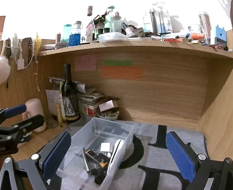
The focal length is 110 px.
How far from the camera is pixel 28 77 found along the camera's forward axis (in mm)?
411

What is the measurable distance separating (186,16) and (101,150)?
65.7 cm

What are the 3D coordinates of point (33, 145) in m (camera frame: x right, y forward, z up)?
(-0.344, 0.343, -0.200)

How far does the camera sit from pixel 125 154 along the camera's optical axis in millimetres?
341

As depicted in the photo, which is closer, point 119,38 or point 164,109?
point 119,38

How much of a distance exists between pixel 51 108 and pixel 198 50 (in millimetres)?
676

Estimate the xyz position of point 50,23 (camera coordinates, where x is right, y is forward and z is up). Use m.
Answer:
(-0.502, 0.631, 0.550)

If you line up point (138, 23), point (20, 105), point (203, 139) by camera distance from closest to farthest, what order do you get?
1. point (20, 105)
2. point (203, 139)
3. point (138, 23)

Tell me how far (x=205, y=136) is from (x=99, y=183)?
434 millimetres

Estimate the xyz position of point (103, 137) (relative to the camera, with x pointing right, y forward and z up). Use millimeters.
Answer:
(-52, 424, -166)

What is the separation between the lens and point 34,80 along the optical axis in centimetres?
44.4

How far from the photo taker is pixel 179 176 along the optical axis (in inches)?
8.87

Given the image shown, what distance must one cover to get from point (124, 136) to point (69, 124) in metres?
0.25

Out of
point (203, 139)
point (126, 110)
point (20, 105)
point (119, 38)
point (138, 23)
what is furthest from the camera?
point (126, 110)

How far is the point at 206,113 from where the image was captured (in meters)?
0.38

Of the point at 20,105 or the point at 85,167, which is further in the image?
the point at 85,167

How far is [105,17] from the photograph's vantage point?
0.41m

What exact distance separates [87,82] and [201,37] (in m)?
0.57

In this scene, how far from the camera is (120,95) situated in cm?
56.7

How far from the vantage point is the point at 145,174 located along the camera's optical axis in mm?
256

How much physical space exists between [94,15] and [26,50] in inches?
15.47

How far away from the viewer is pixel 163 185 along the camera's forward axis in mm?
209
